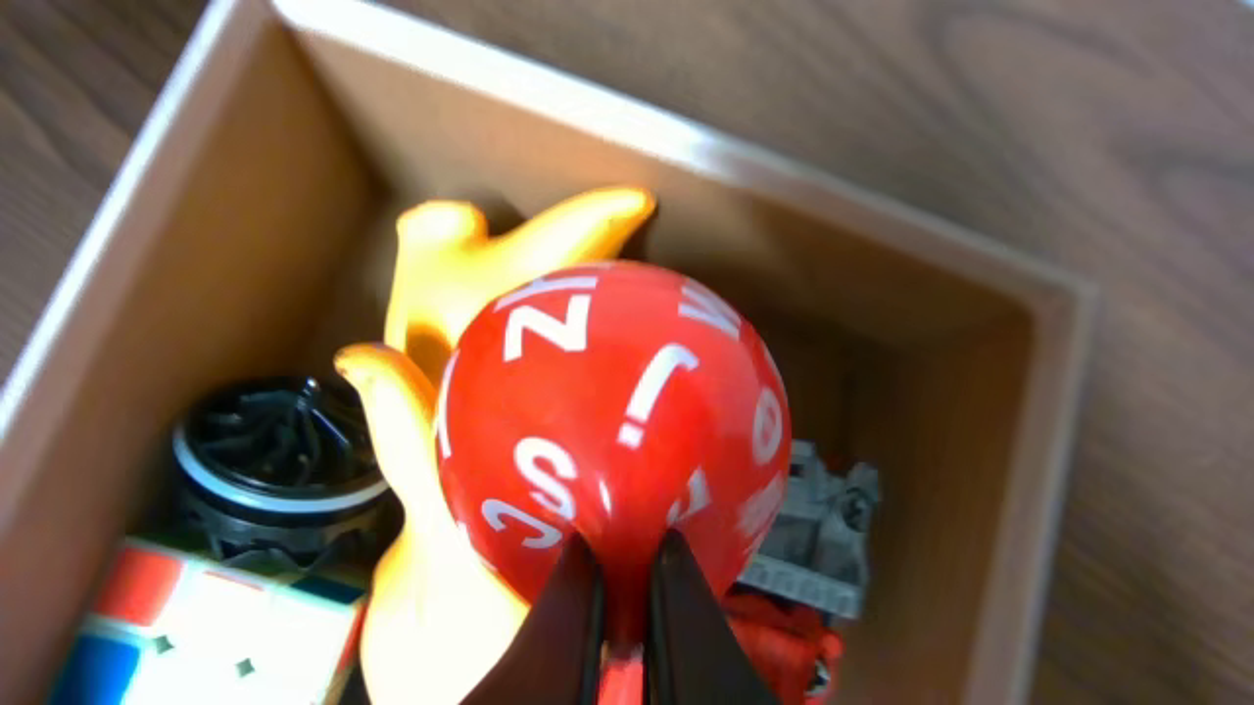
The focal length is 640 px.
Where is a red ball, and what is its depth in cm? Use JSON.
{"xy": [616, 439], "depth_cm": 8.7}
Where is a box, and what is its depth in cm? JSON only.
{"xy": [341, 114], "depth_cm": 16.7}
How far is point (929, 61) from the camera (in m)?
0.260
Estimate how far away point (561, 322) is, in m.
0.098
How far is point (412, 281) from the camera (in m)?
0.162
